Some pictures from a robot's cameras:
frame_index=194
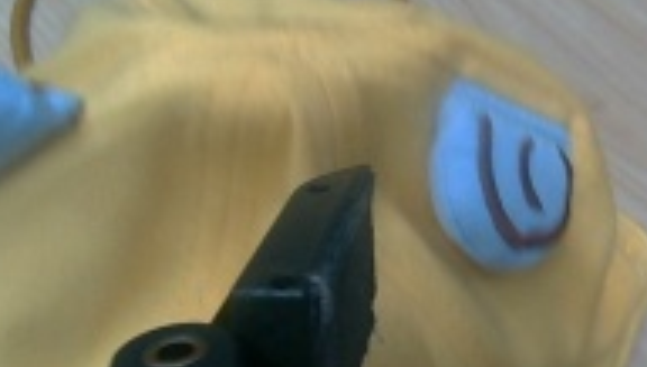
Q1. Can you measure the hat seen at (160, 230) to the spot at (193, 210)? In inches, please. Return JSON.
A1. {"estimate_in": 0.3}

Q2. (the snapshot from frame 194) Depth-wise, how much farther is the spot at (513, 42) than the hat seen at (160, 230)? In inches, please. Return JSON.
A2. {"estimate_in": 7.3}

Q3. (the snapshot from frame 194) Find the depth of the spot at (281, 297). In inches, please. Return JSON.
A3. {"estimate_in": 2.8}

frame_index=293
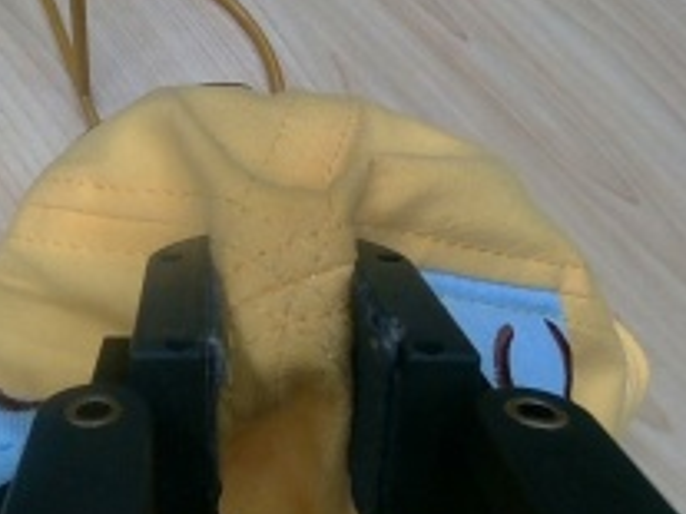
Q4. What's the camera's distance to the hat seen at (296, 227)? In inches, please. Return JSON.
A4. {"estimate_in": 4.4}

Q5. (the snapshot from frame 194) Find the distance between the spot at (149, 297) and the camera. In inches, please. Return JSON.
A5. {"estimate_in": 5.4}

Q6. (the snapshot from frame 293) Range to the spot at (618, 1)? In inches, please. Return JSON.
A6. {"estimate_in": 14.4}

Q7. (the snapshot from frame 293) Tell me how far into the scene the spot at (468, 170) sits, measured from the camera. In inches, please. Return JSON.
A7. {"estimate_in": 5.5}

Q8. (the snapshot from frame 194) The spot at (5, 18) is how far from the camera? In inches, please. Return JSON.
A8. {"estimate_in": 12.6}

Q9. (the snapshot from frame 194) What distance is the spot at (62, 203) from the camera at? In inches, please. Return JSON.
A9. {"estimate_in": 5.8}

